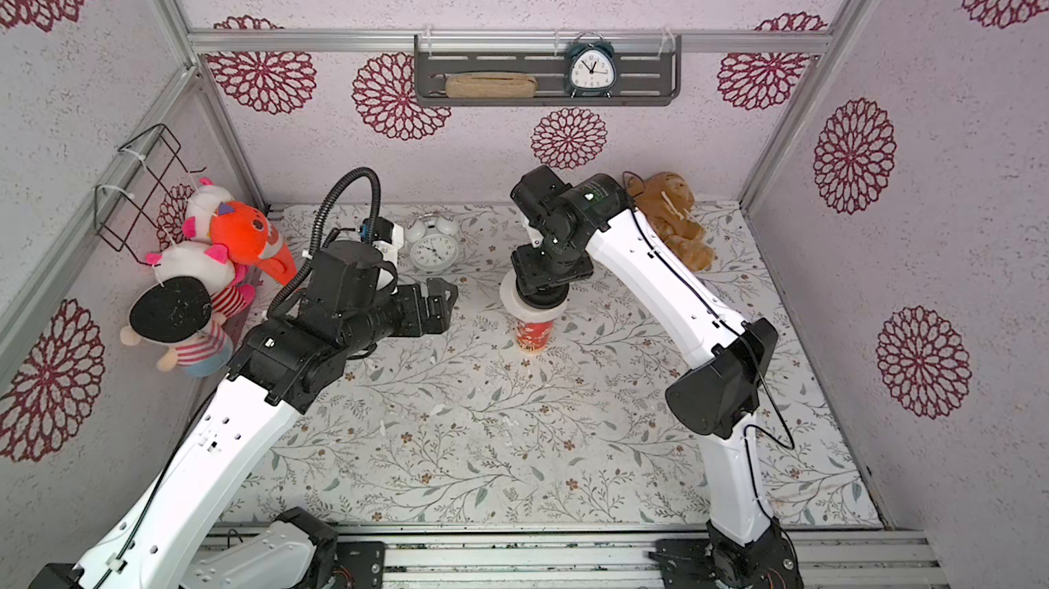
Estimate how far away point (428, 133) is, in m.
1.134
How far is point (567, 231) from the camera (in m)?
0.590
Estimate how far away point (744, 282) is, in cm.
110.2
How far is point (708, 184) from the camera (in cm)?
124.3
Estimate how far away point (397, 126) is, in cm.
111.6
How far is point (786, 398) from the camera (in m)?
0.933
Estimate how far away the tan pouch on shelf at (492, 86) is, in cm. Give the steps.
Actual span ~ 16.3 cm
Edge pixels: (445, 86), (538, 86)
Span in the image = 538 - 445 = 93 px
Focal length ~ 510 px
Depth = focal length * actual span / span in the image = 510 * 16.3 / 93 = 89.4 cm
